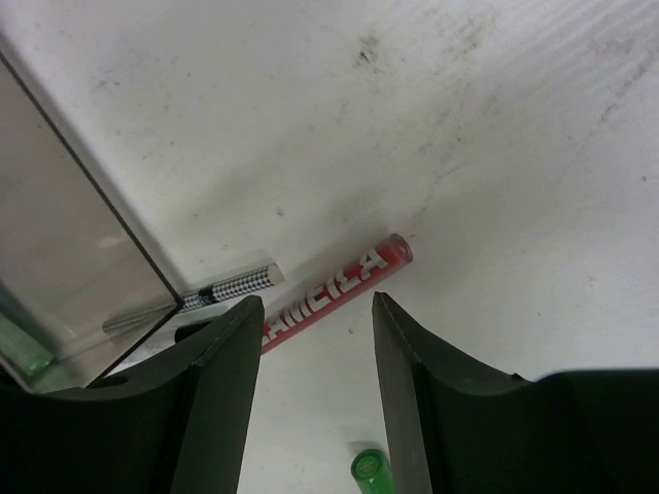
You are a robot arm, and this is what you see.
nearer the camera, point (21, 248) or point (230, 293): Point (230, 293).
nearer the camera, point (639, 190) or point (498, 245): Point (639, 190).
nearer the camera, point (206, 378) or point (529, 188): Point (206, 378).
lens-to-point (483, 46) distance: 119 mm.
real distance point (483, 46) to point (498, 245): 66 mm.
